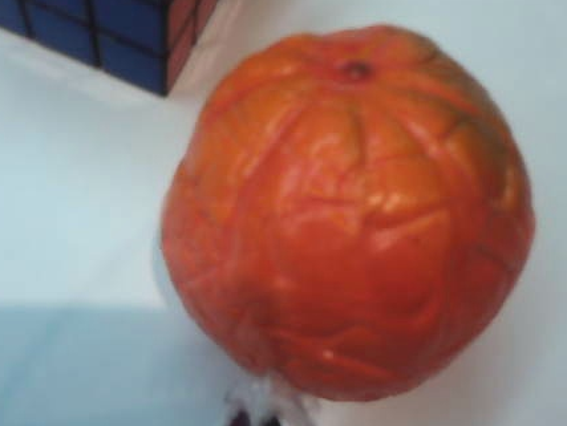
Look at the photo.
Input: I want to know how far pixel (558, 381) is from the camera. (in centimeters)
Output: approx. 16.0 centimeters
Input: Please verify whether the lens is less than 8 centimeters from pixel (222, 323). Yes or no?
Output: no
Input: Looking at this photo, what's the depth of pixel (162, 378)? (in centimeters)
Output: approx. 14.3 centimeters
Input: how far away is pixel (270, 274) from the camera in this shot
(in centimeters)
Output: approx. 9.1 centimeters
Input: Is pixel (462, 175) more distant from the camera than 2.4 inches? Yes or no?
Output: yes
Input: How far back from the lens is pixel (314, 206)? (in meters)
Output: approx. 0.087 meters
